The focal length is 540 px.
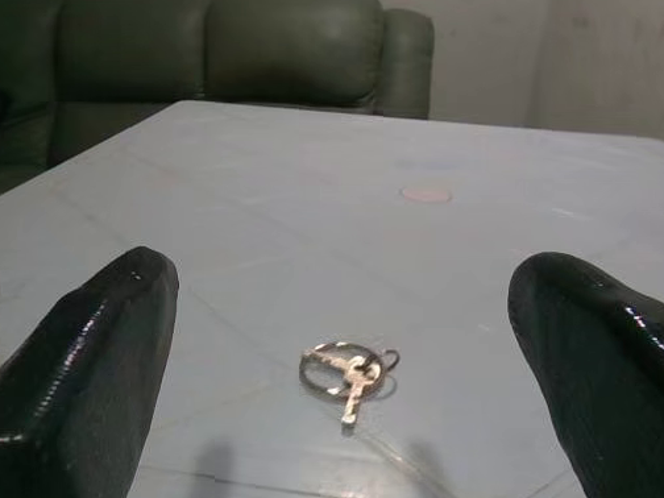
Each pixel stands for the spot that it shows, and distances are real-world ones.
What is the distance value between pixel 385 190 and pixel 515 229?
13.3 centimetres

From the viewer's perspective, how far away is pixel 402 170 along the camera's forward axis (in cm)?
61.6

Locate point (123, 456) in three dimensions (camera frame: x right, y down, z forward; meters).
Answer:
(-0.029, 0.029, 0.073)

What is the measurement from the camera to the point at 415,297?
0.34 metres

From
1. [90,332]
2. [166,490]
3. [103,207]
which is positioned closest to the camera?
[90,332]

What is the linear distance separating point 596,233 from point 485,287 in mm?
165

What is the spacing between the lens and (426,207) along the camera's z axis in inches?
19.66

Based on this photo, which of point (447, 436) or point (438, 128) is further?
point (438, 128)

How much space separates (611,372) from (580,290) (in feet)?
0.05

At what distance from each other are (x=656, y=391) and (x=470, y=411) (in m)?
0.20

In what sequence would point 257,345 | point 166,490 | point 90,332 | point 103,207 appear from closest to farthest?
1. point 90,332
2. point 166,490
3. point 257,345
4. point 103,207

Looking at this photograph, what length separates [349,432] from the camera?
0.23 metres

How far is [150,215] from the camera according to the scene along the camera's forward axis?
1.445 ft

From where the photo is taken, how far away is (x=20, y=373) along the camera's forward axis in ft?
0.20

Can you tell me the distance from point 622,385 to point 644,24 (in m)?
1.25

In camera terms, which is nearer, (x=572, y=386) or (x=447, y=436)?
(x=572, y=386)

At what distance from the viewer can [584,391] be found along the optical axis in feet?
0.27

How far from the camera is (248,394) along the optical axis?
25.0cm

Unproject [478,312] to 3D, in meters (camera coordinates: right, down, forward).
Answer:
(0.088, 0.039, 0.332)

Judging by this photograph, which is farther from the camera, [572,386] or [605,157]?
[605,157]

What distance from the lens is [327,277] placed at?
361 mm

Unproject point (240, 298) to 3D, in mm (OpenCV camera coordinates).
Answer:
(-56, 30, 327)

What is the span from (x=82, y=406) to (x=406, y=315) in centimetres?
27.3
